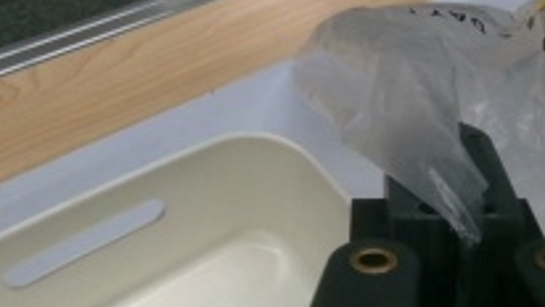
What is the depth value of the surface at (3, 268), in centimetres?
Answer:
about 25.7 cm
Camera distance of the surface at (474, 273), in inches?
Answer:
about 3.1 in
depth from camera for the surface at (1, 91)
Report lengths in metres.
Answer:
about 0.424 m
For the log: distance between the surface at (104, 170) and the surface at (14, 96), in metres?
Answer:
about 0.102 m
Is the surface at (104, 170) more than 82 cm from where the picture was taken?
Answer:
no
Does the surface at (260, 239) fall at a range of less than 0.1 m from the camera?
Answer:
no
